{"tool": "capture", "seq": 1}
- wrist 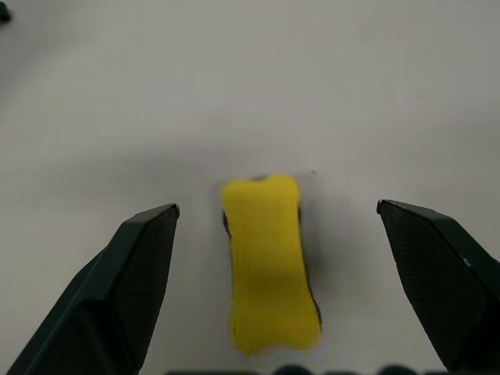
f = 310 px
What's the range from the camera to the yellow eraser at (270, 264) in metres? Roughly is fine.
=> 0.12 m.
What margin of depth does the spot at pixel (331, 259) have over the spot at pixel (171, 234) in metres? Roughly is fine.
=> 0.03 m.
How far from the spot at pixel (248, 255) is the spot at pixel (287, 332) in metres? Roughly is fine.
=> 0.03 m.
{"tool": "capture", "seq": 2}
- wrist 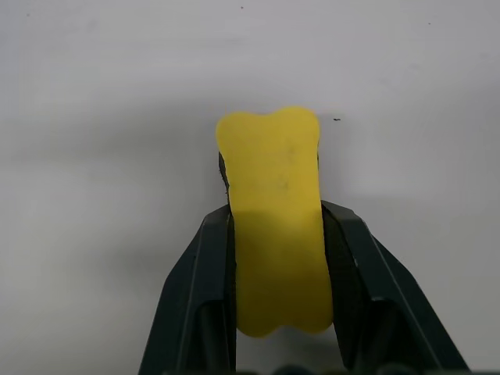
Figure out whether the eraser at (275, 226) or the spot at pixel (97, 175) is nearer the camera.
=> The eraser at (275, 226).
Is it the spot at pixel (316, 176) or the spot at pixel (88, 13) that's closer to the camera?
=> The spot at pixel (316, 176).
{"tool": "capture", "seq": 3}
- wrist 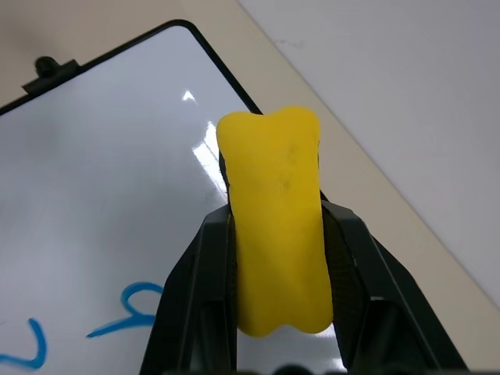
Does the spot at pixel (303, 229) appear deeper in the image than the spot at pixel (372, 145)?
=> No.
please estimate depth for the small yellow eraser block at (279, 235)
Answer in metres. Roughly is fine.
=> 0.08 m.
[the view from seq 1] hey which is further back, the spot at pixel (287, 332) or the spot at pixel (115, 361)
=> The spot at pixel (287, 332).
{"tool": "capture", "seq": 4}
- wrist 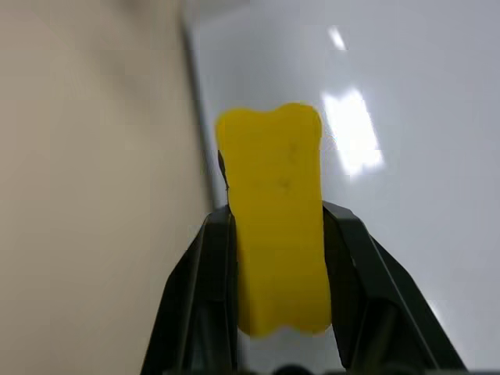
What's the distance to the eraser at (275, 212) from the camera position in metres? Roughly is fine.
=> 0.08 m.
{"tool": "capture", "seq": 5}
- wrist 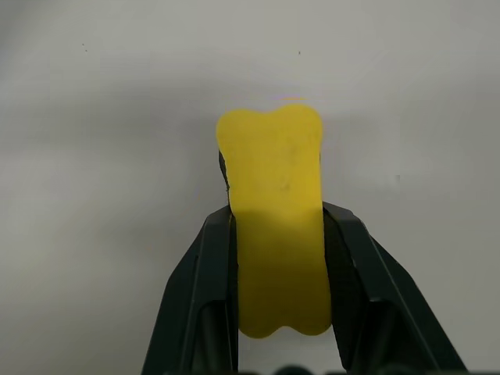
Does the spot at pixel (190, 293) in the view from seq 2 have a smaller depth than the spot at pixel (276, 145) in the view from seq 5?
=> Yes.
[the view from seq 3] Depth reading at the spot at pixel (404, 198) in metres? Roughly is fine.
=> 0.19 m.
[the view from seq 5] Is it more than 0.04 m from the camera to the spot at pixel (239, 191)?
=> Yes.
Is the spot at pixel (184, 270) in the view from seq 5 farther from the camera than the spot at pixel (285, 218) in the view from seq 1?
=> No.
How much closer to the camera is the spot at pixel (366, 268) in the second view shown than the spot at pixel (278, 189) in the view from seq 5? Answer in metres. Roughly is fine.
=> 0.02 m.
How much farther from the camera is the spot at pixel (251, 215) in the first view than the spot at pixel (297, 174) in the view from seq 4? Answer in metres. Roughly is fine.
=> 0.04 m.
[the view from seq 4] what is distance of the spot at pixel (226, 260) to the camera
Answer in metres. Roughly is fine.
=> 0.07 m.
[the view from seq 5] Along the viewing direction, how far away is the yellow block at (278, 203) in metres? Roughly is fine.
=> 0.09 m.
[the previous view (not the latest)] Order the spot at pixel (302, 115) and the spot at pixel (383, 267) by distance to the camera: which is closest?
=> The spot at pixel (383, 267).
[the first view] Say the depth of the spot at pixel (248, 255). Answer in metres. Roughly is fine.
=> 0.12 m.
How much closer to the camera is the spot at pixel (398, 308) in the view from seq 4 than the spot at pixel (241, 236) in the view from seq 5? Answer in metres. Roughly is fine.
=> 0.02 m.
